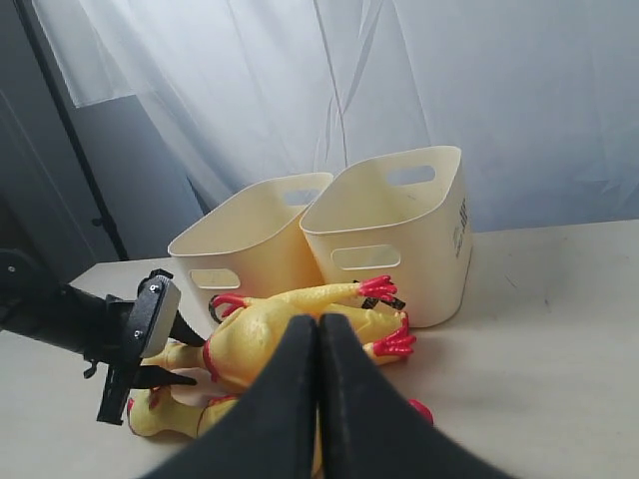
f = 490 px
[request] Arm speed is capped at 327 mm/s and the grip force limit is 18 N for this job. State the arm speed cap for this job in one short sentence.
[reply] The arm speed is capped at 327 mm/s.
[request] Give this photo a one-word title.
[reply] Chickens
[request] Estimate the camera's range to the spot at pixel (33, 48).
[reply] 1118 millimeters
[request] From the camera's point of view, is the spot at pixel (415, 207) more than 310 millimeters away?
[reply] yes
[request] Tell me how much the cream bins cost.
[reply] Can't tell from the photo.
[request] Taking 400 millimeters as the threshold, is the white curtain at (399, 81) beyond it from the camera?
[reply] yes
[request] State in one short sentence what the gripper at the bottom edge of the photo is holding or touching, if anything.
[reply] It is in front of the yellow rubber toys, but I can't tell whether it is touching them.
